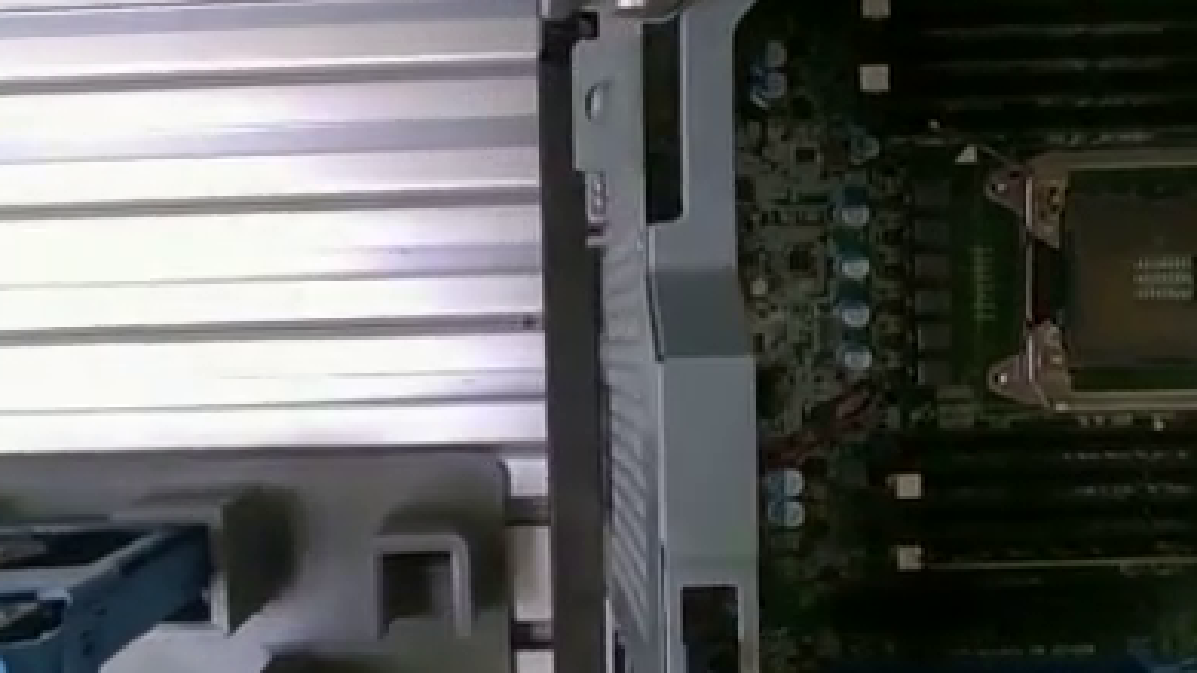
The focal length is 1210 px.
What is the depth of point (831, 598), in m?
0.358
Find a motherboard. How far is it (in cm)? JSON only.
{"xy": [1103, 243], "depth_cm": 35.0}
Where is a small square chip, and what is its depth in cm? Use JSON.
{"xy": [1164, 249], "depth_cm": 35.0}
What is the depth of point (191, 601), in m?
0.338
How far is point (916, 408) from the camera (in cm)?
35.4
